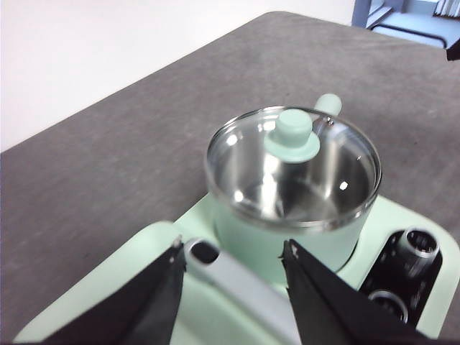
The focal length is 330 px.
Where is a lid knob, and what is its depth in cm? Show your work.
Pixel: (292, 143)
Edges: (281, 159), (309, 116)
Size in pixels = sqrt((309 - 281)^2 + (159 - 116)^2) = 51 px
True size: about 4.2 cm
Depth = focal length * true size / size in pixels = 330 * 4.2 / 51 = 27.2 cm
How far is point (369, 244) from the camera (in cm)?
33.8
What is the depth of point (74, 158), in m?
0.534
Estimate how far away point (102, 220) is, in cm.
43.9
